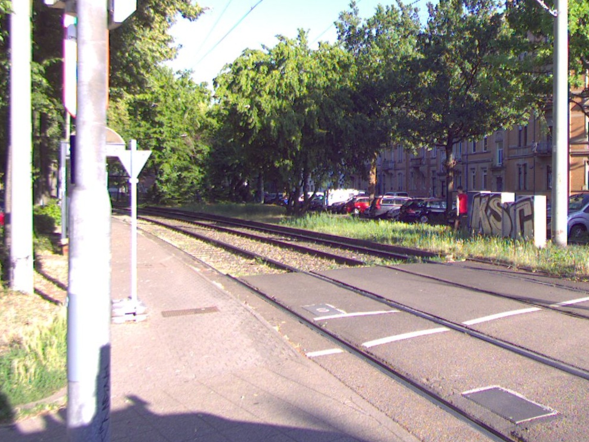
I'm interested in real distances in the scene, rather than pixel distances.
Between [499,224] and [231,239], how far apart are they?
9.15 meters

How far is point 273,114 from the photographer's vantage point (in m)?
29.8

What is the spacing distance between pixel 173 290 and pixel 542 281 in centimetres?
585

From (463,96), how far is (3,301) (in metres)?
22.5

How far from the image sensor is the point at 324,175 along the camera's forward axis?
97.0ft

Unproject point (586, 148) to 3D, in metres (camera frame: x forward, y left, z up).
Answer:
(42.65, -22.24, 5.26)

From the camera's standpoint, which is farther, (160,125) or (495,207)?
(160,125)

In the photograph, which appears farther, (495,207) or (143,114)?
(143,114)

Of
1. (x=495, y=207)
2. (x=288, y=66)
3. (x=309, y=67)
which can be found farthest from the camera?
(x=309, y=67)

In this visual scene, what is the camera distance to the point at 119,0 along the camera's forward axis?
8.04 feet

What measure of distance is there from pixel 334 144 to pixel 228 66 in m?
6.67

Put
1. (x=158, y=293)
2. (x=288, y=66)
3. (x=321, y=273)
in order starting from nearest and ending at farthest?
(x=158, y=293) < (x=321, y=273) < (x=288, y=66)

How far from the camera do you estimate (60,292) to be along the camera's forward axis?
910 centimetres

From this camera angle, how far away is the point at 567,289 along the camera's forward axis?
28.4 ft

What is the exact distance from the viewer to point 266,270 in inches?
490

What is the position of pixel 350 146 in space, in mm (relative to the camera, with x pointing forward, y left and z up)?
(35134, -3402, 4261)

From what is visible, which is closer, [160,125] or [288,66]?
[288,66]

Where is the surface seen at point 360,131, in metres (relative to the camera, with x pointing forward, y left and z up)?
(29.91, -3.39, 4.39)

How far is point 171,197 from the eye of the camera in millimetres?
58350

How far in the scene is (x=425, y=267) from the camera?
11.4 m

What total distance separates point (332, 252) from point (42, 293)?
897 centimetres

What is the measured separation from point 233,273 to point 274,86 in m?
19.7

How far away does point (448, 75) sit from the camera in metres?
26.4
